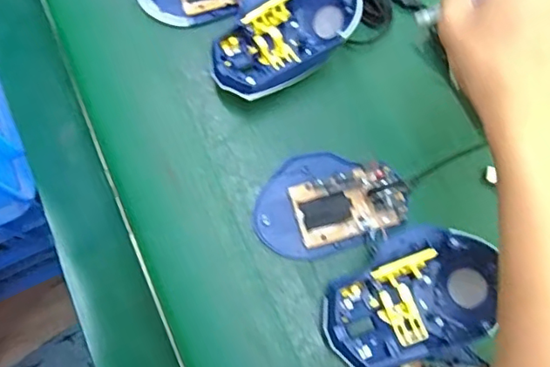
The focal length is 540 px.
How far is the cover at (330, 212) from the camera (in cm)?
38.4
